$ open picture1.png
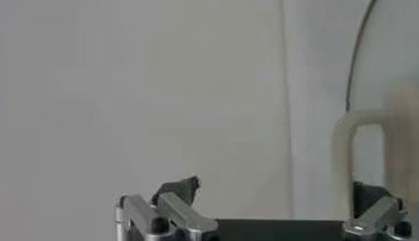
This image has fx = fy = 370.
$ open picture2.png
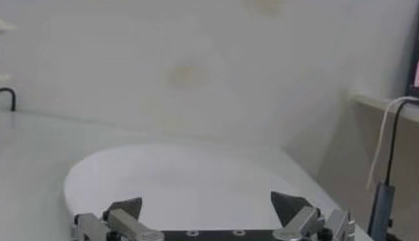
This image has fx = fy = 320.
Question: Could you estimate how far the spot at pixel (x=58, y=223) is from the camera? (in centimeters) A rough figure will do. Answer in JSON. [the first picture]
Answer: {"answer_cm": 62}

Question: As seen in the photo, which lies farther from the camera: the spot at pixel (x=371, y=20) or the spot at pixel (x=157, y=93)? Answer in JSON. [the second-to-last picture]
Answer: {"answer": "spot at pixel (x=157, y=93)"}

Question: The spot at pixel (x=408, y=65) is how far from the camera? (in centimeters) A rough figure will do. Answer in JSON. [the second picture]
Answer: {"answer_cm": 77}

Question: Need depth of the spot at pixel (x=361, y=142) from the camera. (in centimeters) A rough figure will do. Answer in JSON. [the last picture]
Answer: {"answer_cm": 79}

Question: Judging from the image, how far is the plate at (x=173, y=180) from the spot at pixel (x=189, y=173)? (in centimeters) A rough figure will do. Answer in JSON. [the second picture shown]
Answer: {"answer_cm": 4}

